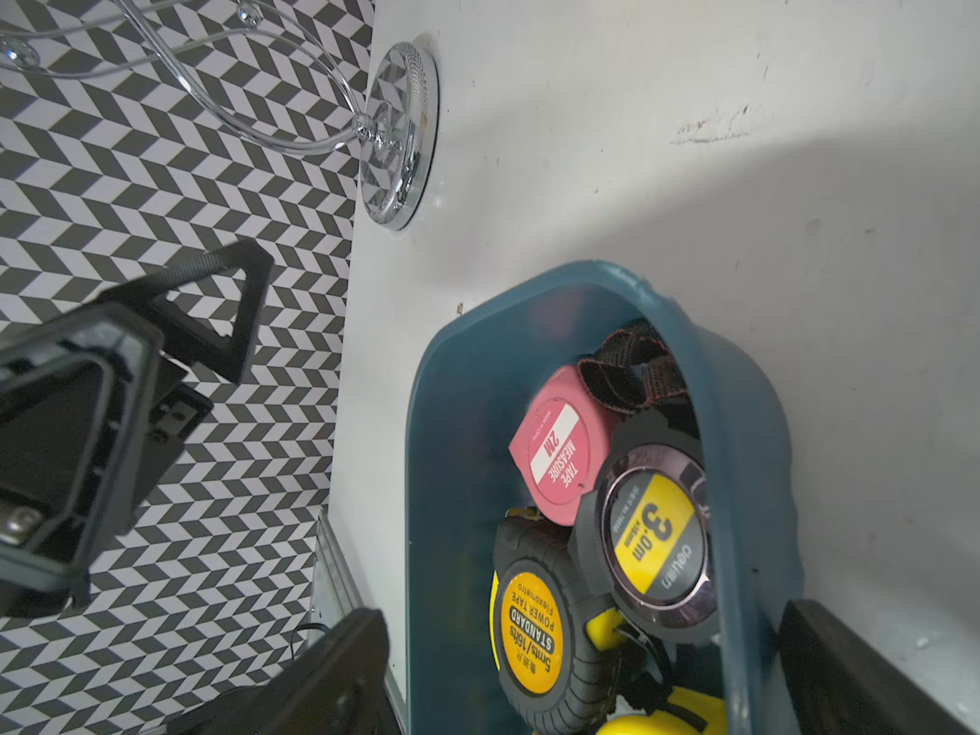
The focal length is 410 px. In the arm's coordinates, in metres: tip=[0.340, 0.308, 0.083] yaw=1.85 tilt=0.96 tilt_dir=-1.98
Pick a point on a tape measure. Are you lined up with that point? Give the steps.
Tape measure: pixel (656, 541)
Going straight down, the gripper lands at: (666, 575)
Error right in the image ≈ -0.003 m
Error up in the image ≈ 0.008 m
Image right, in the arm's axes = (cos(yaw), sin(yaw)) = (cos(1.85), sin(1.85)) = (-0.276, 0.961)
Image up, in the arm's axes = (-sin(yaw), cos(yaw)) = (-0.961, -0.276)
Move = error right * image right + error up * image up = -0.003 * (-0.276, 0.961) + 0.008 * (-0.961, -0.276) = (-0.007, -0.005) m
Goal = tip + move = (0.340, 0.308) + (-0.007, -0.005) = (0.333, 0.303) m
Distance to move = sqrt((-0.007)^2 + (-0.005)^2) = 0.009 m
Lined up (within 0.02 m)? 0.009 < 0.02, so yes
